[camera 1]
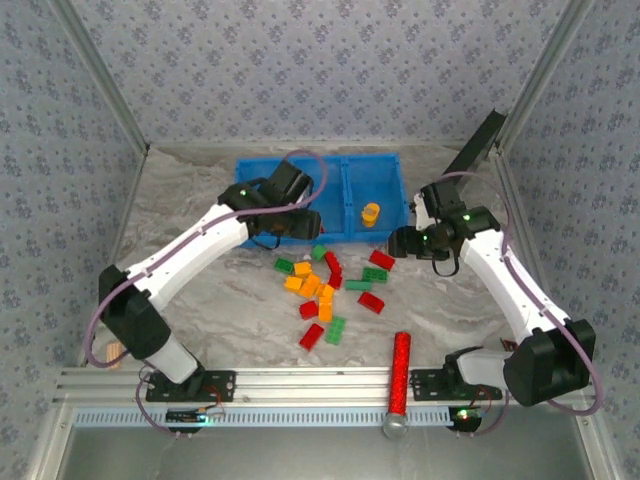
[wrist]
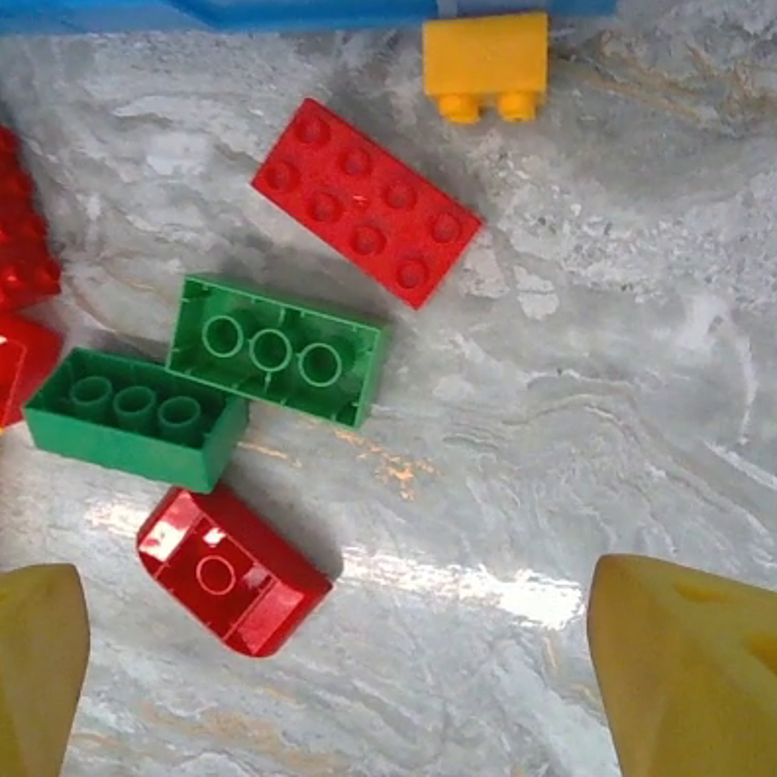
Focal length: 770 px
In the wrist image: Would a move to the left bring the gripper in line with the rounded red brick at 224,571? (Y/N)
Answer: Y.
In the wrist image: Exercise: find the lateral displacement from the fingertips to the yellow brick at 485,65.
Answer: 3.9 cm right.
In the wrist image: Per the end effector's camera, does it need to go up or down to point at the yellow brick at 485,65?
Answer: Up.
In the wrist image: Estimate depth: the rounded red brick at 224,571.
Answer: Around 25.0 cm.
